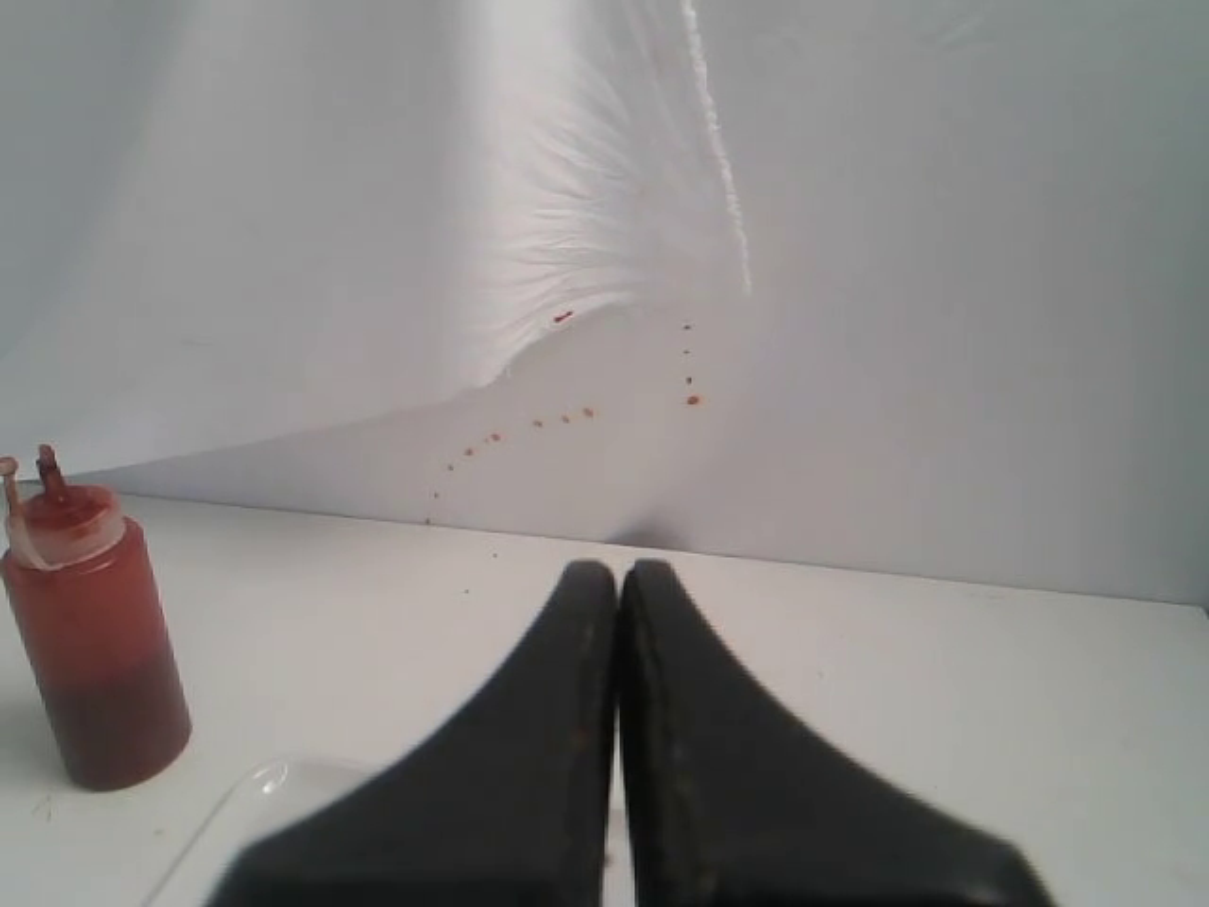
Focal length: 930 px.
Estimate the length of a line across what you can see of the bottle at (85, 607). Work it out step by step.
Physical size ~ 21.0 cm
Edges: (44, 446), (130, 785)
Size in the image = sqrt((130 - 44)**2 + (785 - 446)**2) = 350 px
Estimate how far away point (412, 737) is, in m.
0.595
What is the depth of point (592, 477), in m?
0.771
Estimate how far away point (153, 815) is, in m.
0.541
